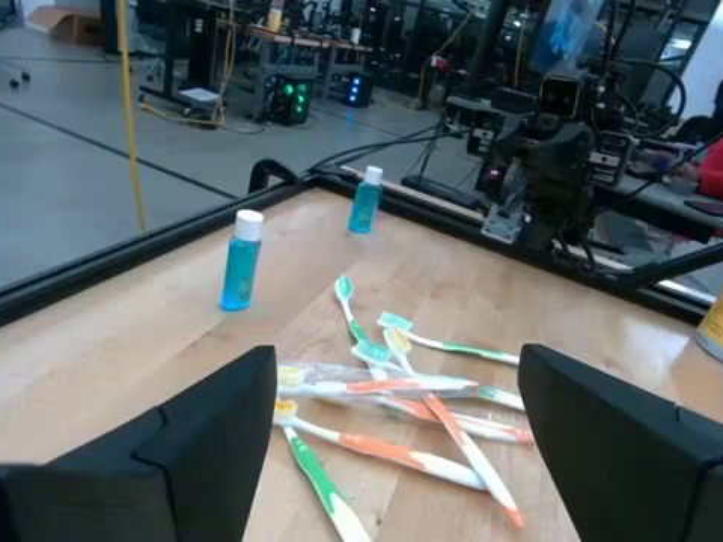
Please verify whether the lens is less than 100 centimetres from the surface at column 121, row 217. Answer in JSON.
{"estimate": false}
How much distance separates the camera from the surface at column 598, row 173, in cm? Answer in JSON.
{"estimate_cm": 54.7}
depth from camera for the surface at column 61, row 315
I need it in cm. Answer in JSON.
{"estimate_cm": 37.5}
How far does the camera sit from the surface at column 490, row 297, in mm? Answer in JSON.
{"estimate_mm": 610}
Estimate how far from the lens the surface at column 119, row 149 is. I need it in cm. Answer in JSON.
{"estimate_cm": 327.4}
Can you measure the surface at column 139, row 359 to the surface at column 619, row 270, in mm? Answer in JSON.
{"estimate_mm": 678}
